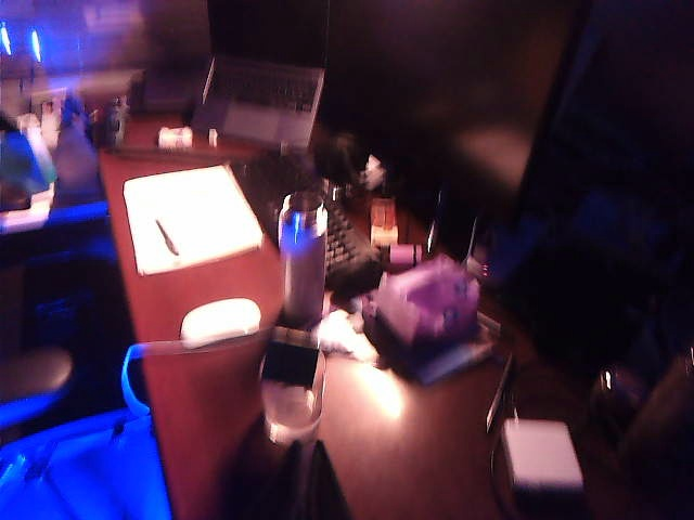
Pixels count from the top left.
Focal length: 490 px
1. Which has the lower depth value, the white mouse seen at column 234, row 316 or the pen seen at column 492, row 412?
The pen.
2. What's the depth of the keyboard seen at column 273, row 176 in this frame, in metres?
1.067 metres.
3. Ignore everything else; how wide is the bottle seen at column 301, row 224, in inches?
2.4 inches.
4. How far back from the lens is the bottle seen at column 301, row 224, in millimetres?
666 millimetres.
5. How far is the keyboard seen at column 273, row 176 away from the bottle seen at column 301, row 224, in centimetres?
43.5 centimetres.
